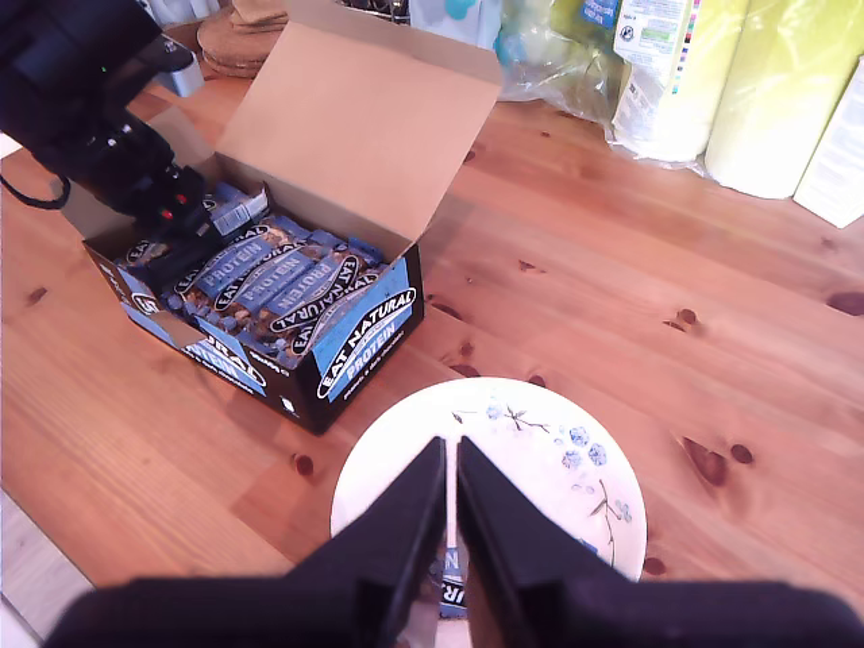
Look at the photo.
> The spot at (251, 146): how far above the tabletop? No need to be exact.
10 centimeters
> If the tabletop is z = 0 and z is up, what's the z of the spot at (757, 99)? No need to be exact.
10 centimeters
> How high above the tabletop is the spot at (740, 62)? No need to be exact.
12 centimeters
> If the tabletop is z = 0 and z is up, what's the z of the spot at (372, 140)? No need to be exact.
12 centimeters
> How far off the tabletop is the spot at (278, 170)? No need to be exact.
9 centimeters
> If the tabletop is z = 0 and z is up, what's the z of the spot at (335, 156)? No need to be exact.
11 centimeters
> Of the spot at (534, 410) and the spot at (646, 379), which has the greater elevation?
The spot at (534, 410)
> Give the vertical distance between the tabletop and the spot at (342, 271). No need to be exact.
6 centimeters
